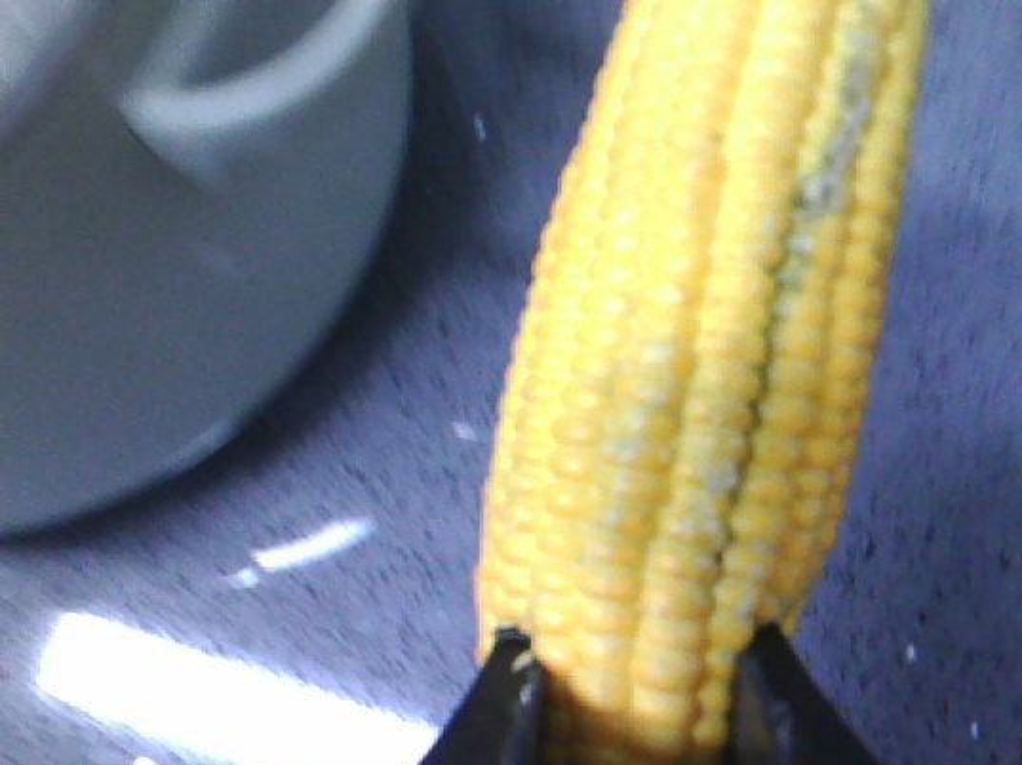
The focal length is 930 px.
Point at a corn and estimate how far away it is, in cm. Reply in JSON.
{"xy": [687, 391], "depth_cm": 9.3}
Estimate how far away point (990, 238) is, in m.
0.276
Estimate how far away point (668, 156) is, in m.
0.096
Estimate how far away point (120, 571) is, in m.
0.268
